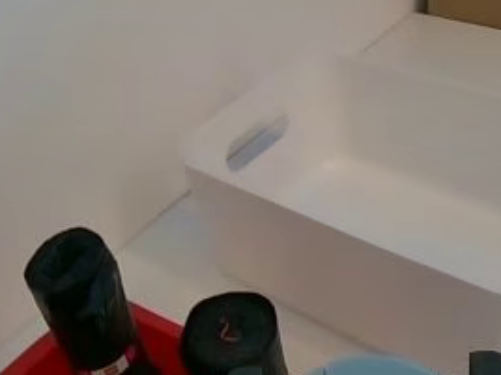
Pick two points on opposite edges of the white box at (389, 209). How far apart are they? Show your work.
Actual size: about 21.8 cm
Opposite edges: (345, 333), (436, 78)
Size in pixels = sqrt((436 - 345)^2 + (333 - 78)^2) = 271 px
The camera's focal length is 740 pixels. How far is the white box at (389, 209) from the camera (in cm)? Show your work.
Distance from the camera = focal length * actual size / size in pixels = 740 * 21.8 / 271 = 59.5 cm
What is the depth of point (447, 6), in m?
0.967
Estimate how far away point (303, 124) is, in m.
0.667
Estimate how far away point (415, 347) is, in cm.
49.0
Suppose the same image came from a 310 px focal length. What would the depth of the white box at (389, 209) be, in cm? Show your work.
Distance from the camera = focal length * actual size / size in pixels = 310 * 21.8 / 271 = 24.9 cm
